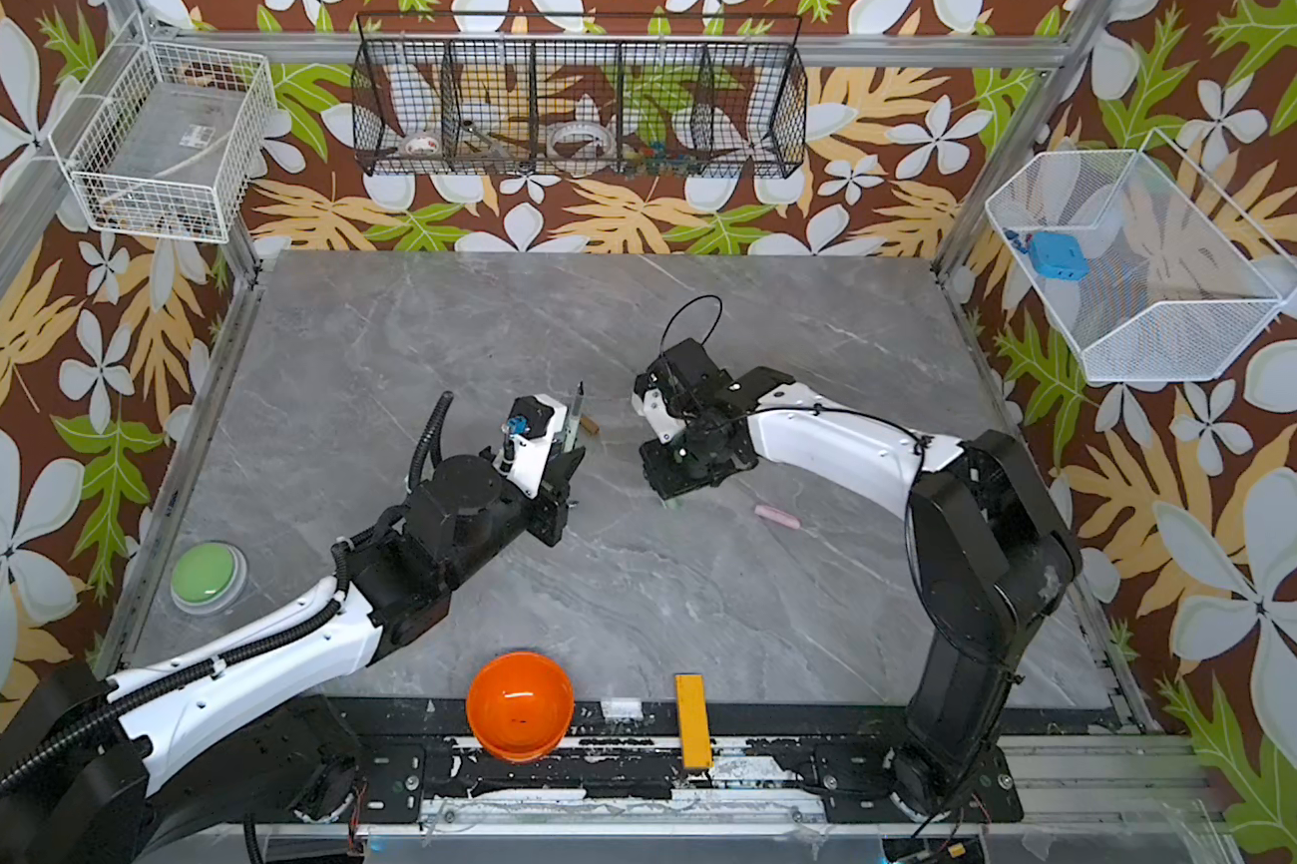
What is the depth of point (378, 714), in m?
0.818
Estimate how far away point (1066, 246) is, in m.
0.880
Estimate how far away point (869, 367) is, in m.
1.103
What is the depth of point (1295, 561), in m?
0.656
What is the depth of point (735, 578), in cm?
90.0
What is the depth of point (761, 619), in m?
0.865
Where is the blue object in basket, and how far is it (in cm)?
(1057, 255), 87.1 cm
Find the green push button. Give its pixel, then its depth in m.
(209, 577), 0.877 m
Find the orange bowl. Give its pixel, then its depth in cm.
(521, 704), 78.2 cm
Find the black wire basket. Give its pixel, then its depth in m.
(452, 92), 0.984 m
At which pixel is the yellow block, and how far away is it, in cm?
(690, 689), 80.9 cm
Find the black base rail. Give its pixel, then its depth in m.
(405, 760), 0.767 m
